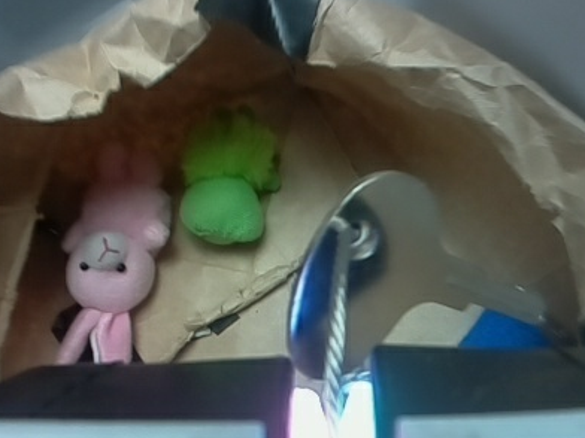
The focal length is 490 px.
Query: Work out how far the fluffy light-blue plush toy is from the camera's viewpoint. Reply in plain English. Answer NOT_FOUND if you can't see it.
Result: NOT_FOUND
